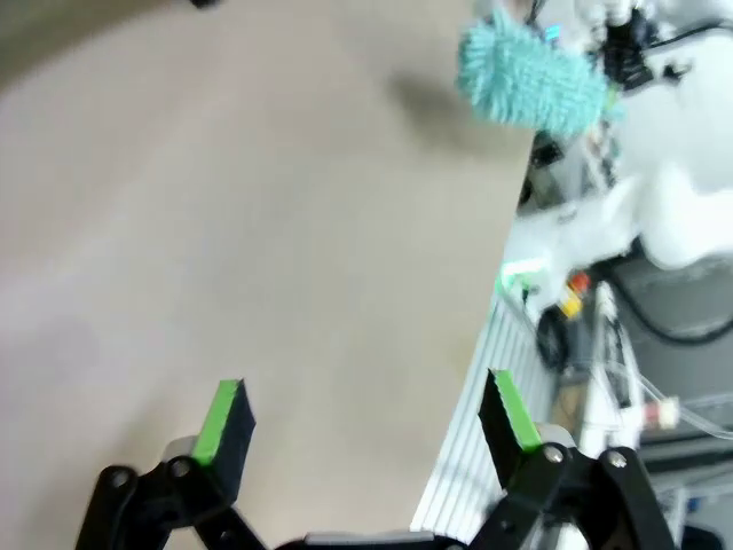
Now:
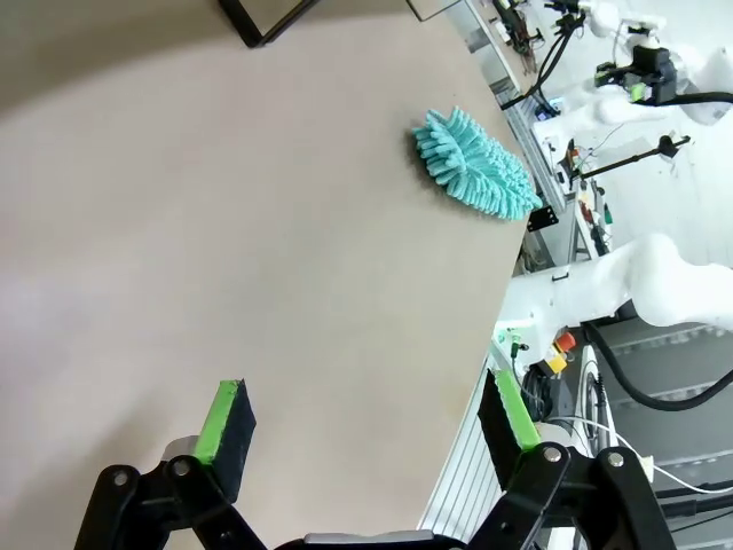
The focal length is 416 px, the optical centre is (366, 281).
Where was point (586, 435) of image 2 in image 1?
[605, 382]
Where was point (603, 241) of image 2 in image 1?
[611, 174]
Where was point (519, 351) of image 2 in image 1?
[529, 296]
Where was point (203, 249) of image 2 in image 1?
[163, 226]
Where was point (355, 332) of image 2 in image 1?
[340, 294]
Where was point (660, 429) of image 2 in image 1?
[682, 365]
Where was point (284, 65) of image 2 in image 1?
[241, 24]
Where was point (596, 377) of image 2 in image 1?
[611, 319]
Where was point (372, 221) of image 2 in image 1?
[352, 174]
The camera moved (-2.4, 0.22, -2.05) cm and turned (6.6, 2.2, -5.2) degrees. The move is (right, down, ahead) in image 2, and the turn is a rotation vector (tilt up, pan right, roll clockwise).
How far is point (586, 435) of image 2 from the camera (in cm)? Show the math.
Match in image 1: (605, 382)
Lens distortion: too large to triangulate
Depth by eye ~ 88.5 cm
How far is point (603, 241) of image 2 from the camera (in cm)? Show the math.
Match in image 1: (611, 174)
Lens distortion: too large to triangulate
Depth by eye ~ 188.0 cm
